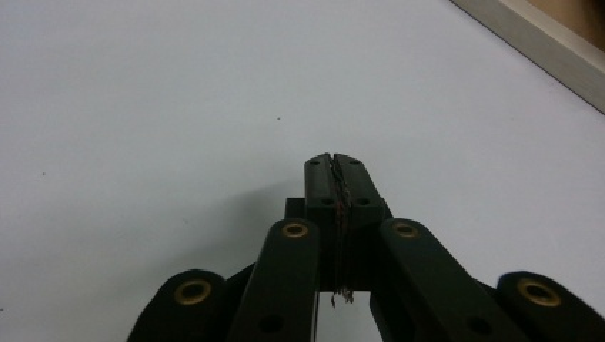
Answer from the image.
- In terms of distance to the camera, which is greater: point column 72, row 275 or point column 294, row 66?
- Point column 294, row 66.
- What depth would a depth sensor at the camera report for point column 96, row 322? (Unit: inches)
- 4.2 inches.
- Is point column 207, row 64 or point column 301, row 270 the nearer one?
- Point column 301, row 270.
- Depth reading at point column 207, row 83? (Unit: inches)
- 6.7 inches.
